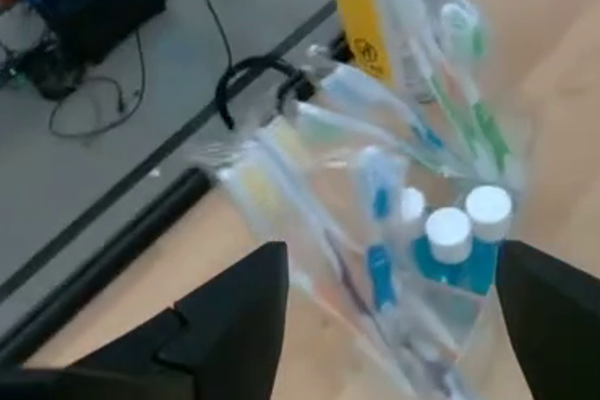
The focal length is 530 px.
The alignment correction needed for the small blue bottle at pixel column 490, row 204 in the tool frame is 6.3cm right and 5.1cm down.
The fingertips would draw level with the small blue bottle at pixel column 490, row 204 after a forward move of 14.3cm.
